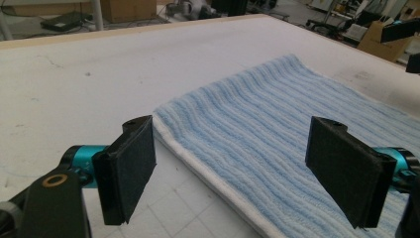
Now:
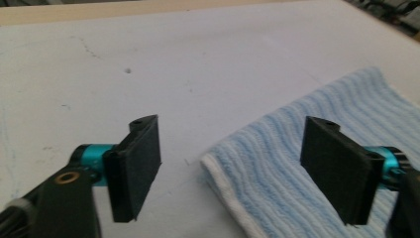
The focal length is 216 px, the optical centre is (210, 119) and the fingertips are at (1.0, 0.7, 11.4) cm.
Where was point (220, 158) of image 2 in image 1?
[159, 114]
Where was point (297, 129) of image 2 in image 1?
[225, 95]
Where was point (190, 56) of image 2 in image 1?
[141, 61]
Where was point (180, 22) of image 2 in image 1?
[133, 40]
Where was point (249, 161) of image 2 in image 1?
[183, 114]
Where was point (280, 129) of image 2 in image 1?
[210, 95]
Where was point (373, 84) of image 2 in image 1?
[291, 65]
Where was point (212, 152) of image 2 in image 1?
[155, 111]
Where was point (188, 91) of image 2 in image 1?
[139, 83]
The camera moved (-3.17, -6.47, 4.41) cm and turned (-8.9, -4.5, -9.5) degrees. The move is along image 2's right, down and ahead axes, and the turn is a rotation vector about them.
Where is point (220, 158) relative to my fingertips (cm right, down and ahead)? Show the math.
Match in image 1: (159, 114)
Lens distortion: small
With the camera's turn undone = (159, 114) rotated by (8.9, 4.5, 9.5) degrees = (180, 73)
Disparity in y = 73 - 158 = -85 px
Pixels from centre = 73 - 119 = -46 px
Depth = (focal length * move down - pixels from centre * move ahead) / disparity = (216 * (-6.47) - (-46) * 4.41) / (-85) = (-1397.52 - (-202.86)) / (-85) = -1194.66 / (-85) = 14.1 cm
Right of the camera = (x - centre x) * depth / focal length = (220 - 210) * 14.1 / 216 = 0.7 cm
Down from the camera = (y - centre y) * depth / focal length = (158 - 119) * 14.1 / 216 = 2.5 cm
Offset = (right, down, depth) - fingertips = (0.7, 2.5, 14.1) - (1.0, 0.7, 11.4) = (-0.3, 1.8, 2.7) cm
Between the fingers? no
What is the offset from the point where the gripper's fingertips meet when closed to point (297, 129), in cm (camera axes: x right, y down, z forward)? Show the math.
Match in image 1: (225, 95)
Lens distortion: small
With the camera's turn undone = (225, 95) rotated by (8.9, 4.5, 9.5) degrees = (250, 64)
Disparity in y = 64 - 129 = -65 px
Pixels from centre = 64 - 119 = -55 px
Depth = (focal length * move down - pixels from centre * move ahead) / disparity = (216 * (-6.47) - (-55) * 4.41) / (-65) = (-1397.52 - (-242.55)) / (-65) = -1154.97 / (-65) = 17.8 cm
Right of the camera = (x - centre x) * depth / focal length = (297 - 210) * 17.8 / 216 = 7.2 cm
Down from the camera = (y - centre y) * depth / focal length = (129 - 119) * 17.8 / 216 = 0.8 cm
Offset = (right, down, depth) - fingertips = (7.2, 0.8, 17.8) - (1.0, 0.7, 11.4) = (6.2, 0.1, 6.4) cm
Between the fingers? no
